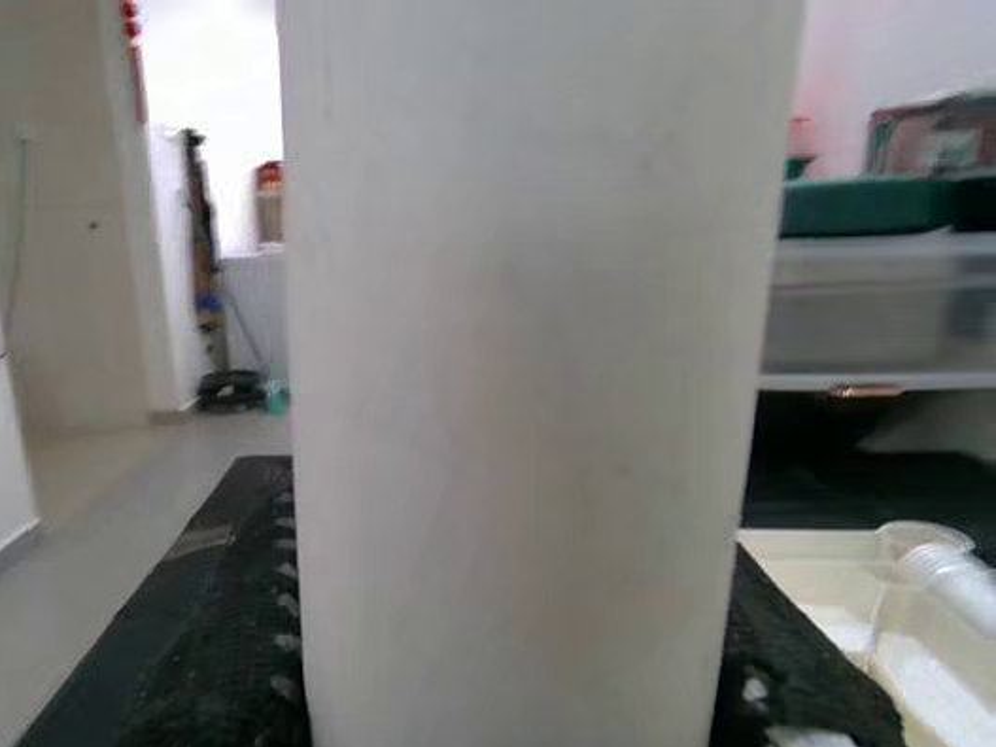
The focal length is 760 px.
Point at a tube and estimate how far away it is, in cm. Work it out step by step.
Location: (533, 435)
Edge pixels: (293, 453), (747, 453)
Size in pixels = 747 - 293 = 454 px
Actual size ≈ 3.6 cm
Distance = focal length · actual size / size in pixels = 760 · 3.6 / 454 = 6.0 cm
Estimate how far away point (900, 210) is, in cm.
72.3
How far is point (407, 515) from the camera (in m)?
0.054
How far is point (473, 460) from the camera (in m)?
0.055
